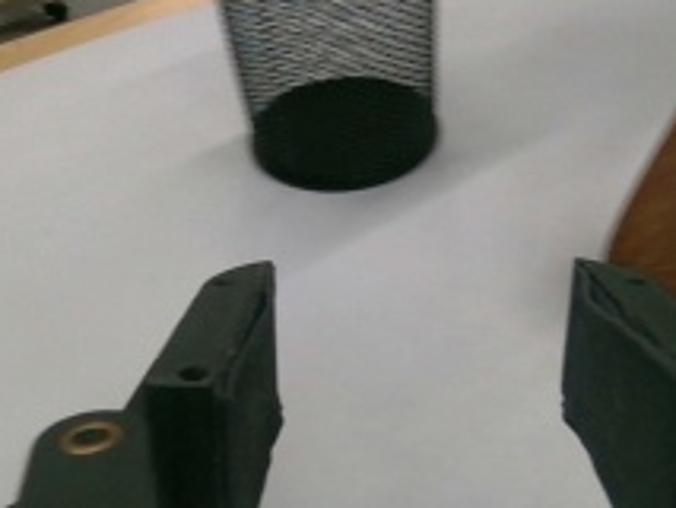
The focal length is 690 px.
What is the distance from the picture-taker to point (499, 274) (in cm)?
22.9

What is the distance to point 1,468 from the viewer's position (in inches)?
7.48

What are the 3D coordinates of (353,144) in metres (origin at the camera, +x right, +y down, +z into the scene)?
(0.006, -0.041, 0.261)

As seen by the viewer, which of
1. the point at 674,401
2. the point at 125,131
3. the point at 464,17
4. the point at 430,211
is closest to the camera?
the point at 674,401

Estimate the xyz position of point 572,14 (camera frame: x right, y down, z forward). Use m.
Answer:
(0.128, -0.130, 0.374)

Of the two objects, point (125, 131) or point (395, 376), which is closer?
point (395, 376)

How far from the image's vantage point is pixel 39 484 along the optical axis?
2.50 inches

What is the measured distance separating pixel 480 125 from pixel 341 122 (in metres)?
0.08

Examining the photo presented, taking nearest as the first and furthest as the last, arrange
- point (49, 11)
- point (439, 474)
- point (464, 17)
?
point (439, 474) < point (464, 17) < point (49, 11)

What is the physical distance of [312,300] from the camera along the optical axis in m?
0.23

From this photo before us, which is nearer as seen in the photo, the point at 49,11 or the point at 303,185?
the point at 303,185

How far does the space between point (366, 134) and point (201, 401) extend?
197 mm

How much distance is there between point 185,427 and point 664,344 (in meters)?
0.05

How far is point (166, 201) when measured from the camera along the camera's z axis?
279mm

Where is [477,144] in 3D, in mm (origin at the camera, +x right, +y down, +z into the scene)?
(59, -46, 289)

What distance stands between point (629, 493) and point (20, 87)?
368mm

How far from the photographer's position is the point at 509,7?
38.8cm

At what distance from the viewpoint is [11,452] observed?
194mm

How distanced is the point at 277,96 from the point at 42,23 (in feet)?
6.31

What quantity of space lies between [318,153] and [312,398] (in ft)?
0.34

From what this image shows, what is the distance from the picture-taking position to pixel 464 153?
28.4 centimetres

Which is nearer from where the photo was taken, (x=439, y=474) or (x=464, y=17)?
(x=439, y=474)

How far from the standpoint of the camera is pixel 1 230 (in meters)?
0.27
